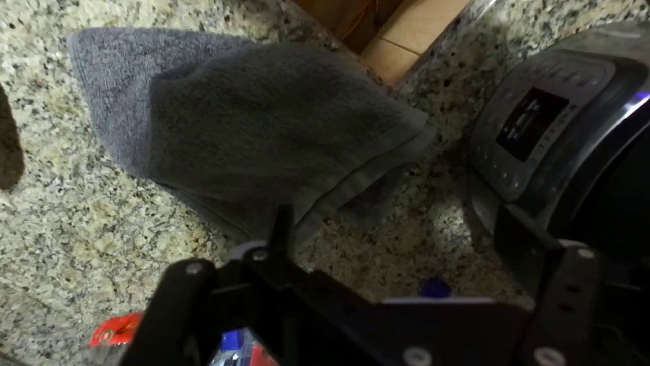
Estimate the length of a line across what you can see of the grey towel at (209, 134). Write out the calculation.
Physical size ≈ 29.9 cm
Edge pixels: (94, 125), (422, 152)
Size in pixels = √((422 - 94)² + (152 - 125)²) = 329 px
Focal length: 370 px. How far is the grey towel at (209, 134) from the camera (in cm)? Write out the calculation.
Distance = focal length × physical size / size in pixels = 370 × 29.9 / 329 = 33.6 cm
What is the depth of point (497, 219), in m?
0.16
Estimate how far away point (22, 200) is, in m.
0.42
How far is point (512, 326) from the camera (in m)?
0.09
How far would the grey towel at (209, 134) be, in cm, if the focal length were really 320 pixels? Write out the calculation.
Distance = focal length × physical size / size in pixels = 320 × 29.9 / 329 = 29.1 cm
